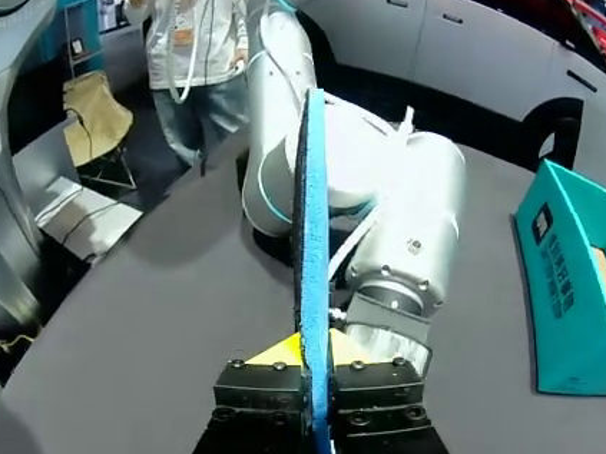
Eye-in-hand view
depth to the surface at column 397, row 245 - 25 cm.
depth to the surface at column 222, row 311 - 34 cm.
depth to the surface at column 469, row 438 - 23 cm.
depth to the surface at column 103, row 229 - 69 cm.
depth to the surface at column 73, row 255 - 62 cm.
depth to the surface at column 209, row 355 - 29 cm.
